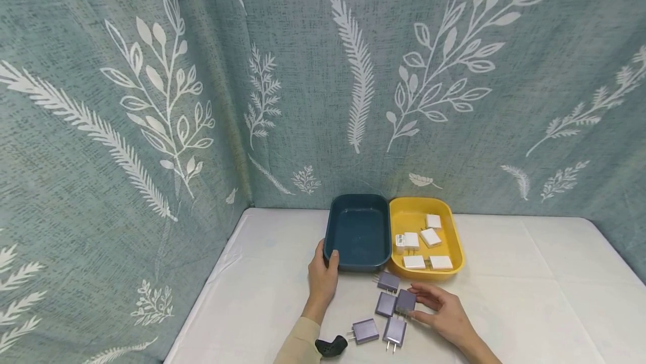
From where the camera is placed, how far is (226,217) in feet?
2.121

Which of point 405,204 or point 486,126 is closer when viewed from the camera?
point 486,126

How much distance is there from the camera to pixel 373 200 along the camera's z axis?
762mm

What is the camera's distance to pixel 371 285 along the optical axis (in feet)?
1.912

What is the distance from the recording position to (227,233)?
2.238ft

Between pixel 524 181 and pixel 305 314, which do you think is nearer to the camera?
pixel 305 314

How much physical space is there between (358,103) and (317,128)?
99 millimetres

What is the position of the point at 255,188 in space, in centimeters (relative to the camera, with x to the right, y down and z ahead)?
(-23.2, 2.3, 73.6)

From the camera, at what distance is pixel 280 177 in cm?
64.3

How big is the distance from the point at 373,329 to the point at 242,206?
515 millimetres

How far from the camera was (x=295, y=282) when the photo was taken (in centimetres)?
60.7

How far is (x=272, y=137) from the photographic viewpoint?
55.5 cm

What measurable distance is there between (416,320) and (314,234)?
337 mm

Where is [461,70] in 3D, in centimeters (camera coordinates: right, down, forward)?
(21.3, -20.6, 41.9)

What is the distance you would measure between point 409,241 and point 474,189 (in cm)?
22.0

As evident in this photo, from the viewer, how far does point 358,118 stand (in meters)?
0.494

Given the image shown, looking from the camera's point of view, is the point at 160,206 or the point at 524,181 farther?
the point at 524,181

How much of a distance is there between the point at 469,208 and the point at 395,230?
0.216m

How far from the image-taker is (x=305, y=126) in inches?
20.13

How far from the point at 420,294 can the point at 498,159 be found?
14.55 inches

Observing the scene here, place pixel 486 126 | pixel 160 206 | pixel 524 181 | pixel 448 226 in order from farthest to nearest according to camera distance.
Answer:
pixel 448 226, pixel 524 181, pixel 486 126, pixel 160 206

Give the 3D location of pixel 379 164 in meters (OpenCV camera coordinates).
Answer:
(0.112, -0.044, 0.616)

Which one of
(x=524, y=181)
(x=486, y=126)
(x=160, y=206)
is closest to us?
(x=160, y=206)
